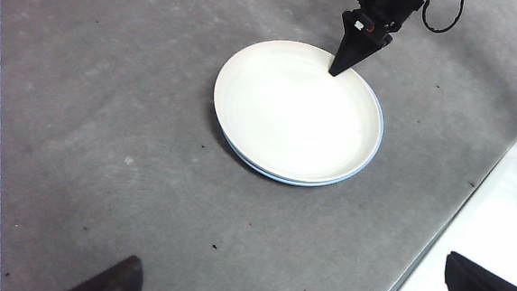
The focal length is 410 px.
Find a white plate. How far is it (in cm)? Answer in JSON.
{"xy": [293, 112], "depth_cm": 50.9}
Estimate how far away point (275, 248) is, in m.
0.423
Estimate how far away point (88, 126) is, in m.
0.458
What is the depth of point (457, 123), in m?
0.564
